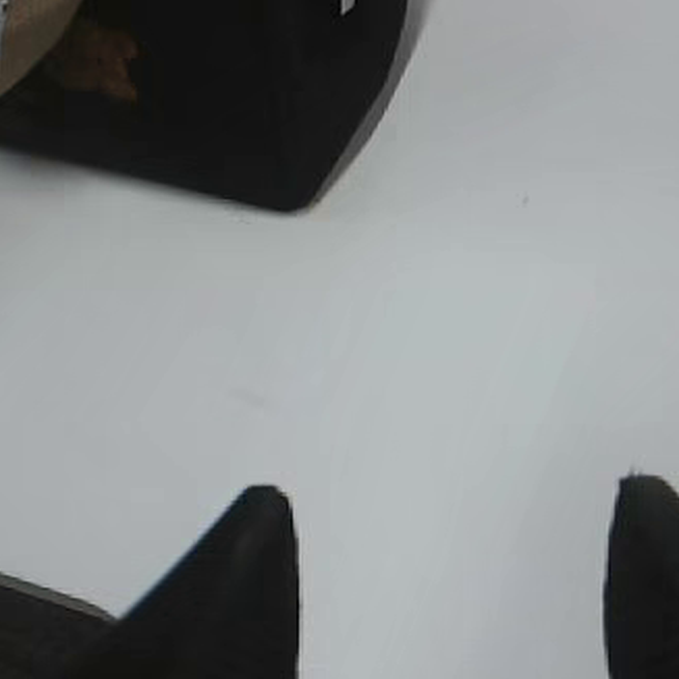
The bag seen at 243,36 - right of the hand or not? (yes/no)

No

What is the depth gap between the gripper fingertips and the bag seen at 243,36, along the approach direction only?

295 millimeters.

